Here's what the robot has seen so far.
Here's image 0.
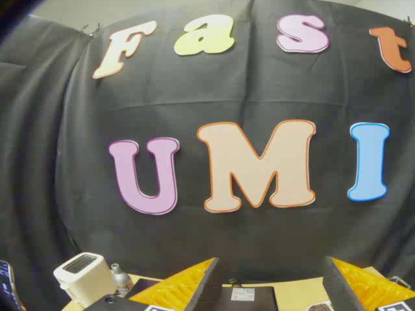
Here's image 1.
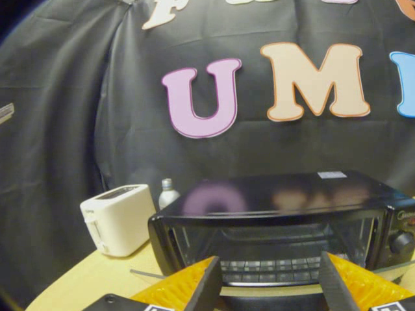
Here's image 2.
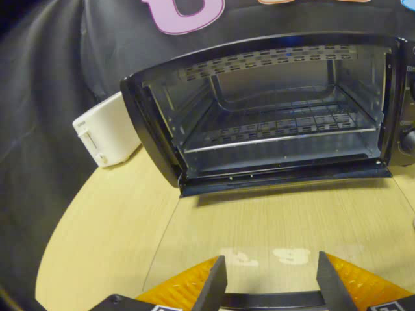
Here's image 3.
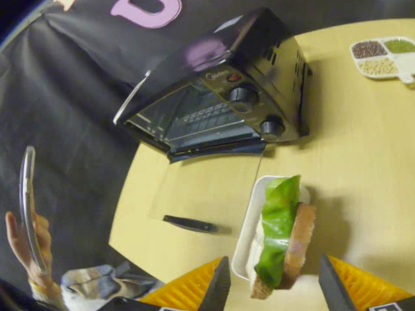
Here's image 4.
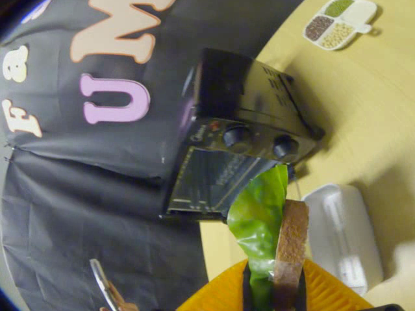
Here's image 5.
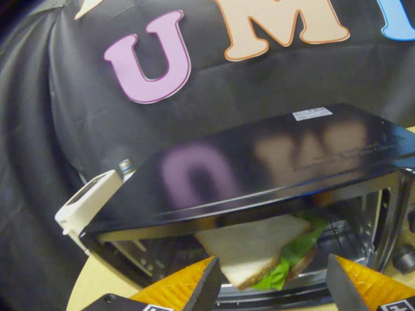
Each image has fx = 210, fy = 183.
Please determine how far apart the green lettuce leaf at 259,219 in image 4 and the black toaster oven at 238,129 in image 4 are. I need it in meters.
roughly 0.150m
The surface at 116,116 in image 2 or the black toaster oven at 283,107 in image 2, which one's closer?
the black toaster oven at 283,107 in image 2
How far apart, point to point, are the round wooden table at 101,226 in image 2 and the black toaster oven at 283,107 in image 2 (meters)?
roughly 0.401m
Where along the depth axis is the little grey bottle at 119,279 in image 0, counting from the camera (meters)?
roughly 0.529m
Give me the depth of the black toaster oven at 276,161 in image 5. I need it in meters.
roughly 0.151m
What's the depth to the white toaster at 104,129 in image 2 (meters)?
roughly 0.440m
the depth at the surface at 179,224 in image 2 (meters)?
roughly 0.257m
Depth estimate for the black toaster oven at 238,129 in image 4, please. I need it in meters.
roughly 0.238m
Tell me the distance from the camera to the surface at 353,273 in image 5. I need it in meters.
roughly 0.082m
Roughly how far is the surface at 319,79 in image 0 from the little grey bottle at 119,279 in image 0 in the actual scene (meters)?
roughly 0.990m
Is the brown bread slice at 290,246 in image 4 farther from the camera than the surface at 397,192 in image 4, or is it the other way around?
the surface at 397,192 in image 4
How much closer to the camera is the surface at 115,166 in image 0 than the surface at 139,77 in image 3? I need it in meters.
0.191m
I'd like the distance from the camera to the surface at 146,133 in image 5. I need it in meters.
roughly 0.701m
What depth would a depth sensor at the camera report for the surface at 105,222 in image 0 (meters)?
roughly 0.793m
